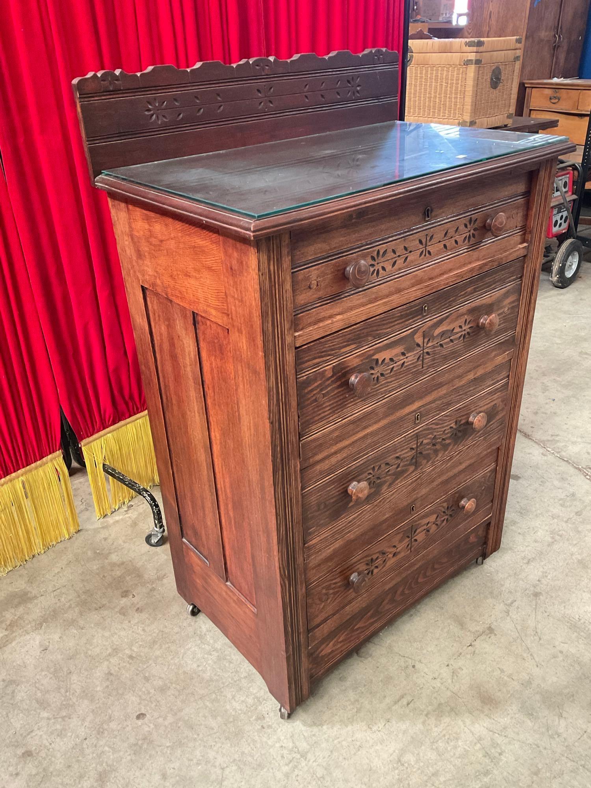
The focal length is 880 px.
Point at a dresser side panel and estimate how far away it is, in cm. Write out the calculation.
Location: (209, 417)
Edges: (165, 216), (283, 704)
Size in the image = √((283 − 165)² + (704 − 216)²) = 502 px
Physical size ≈ 110.8 cm
Depth = focal length × physical size / size in the image = 880 × 110.8 / 502 = 194.2 cm
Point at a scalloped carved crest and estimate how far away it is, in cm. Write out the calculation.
Location: (231, 103)
Edges: (82, 122), (396, 82)
Size in the image = √((396 − 82)² + (122 − 82)²) = 317 px
Physical size ≈ 73.2 cm
Depth = focal length × physical size / size in the image = 880 × 73.2 / 317 = 203.2 cm
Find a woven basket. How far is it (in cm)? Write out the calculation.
Location: (463, 81)
Edges: (406, 86), (518, 75)
Size in the image = √((518 − 406)² + (86 − 75)²) = 113 px
Physical size ≈ 44.2 cm
Depth = focal length × physical size / size in the image = 880 × 44.2 / 113 = 344.2 cm
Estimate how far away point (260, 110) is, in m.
2.081
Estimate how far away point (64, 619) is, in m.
2.397
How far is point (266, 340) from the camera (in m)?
1.643
